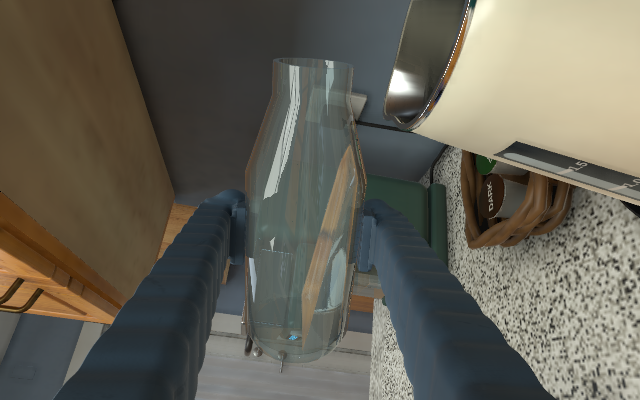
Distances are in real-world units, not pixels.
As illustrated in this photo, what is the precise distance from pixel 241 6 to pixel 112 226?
1.270ft

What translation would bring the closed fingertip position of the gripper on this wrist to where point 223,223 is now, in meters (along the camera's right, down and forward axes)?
(-0.042, -0.007, -0.067)

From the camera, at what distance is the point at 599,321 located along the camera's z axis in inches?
13.61

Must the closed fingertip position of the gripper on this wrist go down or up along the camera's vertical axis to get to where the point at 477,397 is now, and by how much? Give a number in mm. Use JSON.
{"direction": "down", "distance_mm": 22}

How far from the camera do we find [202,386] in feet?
8.448

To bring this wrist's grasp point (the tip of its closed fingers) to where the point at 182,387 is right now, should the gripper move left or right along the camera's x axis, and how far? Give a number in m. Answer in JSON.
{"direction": "left", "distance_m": 0.021}

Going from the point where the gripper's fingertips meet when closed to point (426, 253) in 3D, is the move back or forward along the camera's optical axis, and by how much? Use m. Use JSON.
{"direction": "back", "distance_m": 0.102}

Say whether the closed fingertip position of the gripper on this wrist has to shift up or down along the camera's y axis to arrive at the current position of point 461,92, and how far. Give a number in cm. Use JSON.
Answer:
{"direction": "up", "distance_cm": 7.3}

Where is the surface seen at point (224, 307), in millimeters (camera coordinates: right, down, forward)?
(-634, 713, 2777)

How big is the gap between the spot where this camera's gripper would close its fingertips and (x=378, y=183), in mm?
391

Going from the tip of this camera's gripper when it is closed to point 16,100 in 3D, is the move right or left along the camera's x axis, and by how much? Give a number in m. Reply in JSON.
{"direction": "left", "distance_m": 0.258}

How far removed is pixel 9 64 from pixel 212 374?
101.28 inches

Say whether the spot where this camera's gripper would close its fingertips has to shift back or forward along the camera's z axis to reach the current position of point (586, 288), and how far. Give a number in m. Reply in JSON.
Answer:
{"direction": "forward", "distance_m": 0.063}

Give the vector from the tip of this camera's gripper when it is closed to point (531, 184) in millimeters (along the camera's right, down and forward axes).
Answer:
(208, -35, 85)

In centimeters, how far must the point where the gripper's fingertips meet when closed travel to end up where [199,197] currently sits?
78.6

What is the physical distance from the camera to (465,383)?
98mm

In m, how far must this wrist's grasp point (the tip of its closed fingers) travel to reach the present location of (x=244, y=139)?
0.509

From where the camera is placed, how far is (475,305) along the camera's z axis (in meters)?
0.141

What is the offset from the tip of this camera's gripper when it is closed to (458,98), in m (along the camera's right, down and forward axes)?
(0.081, -0.071, -0.096)

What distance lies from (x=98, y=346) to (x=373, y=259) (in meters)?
0.195
